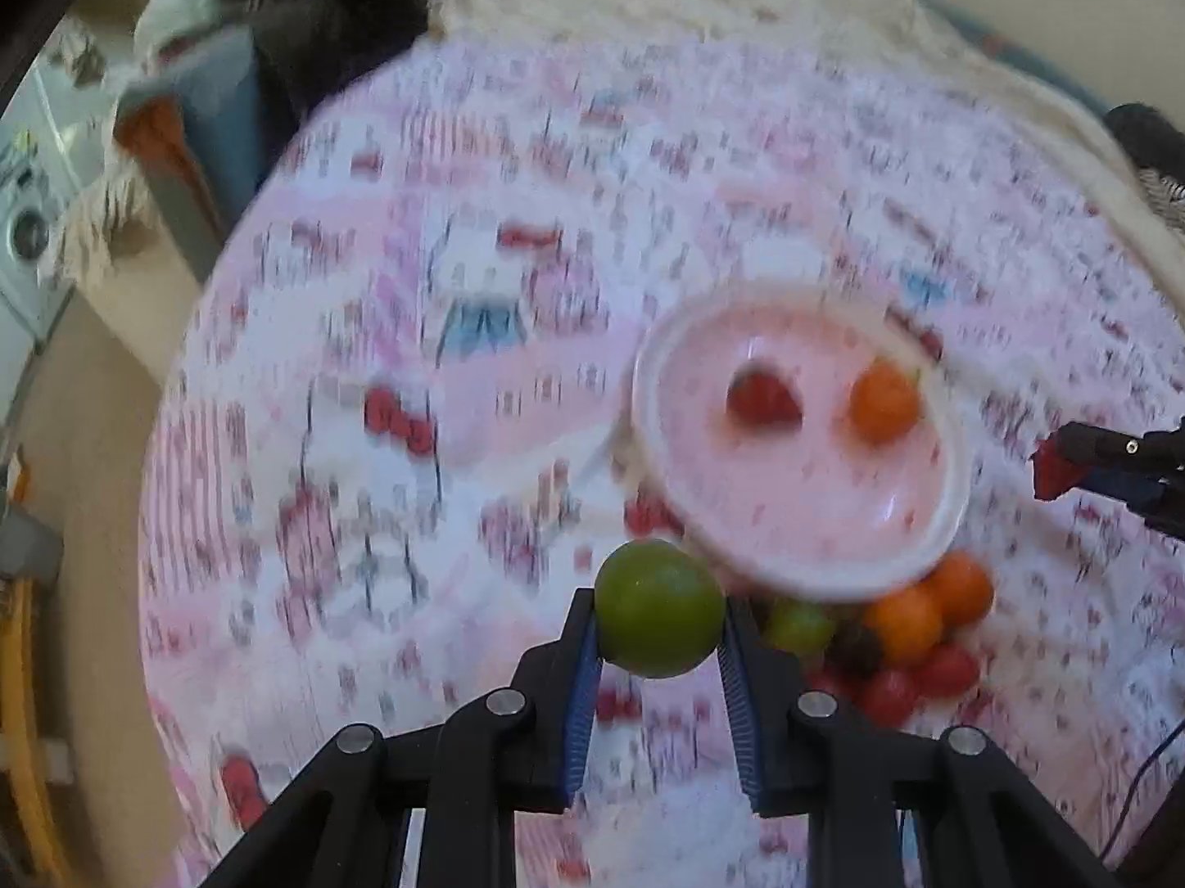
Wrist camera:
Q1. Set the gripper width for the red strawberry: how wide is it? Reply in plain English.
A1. 1.5 in, roughly.

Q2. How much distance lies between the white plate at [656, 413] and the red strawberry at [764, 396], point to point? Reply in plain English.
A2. That's roughly 2.2 in.

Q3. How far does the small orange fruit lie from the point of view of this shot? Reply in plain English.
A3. I'd estimate 10.3 in.

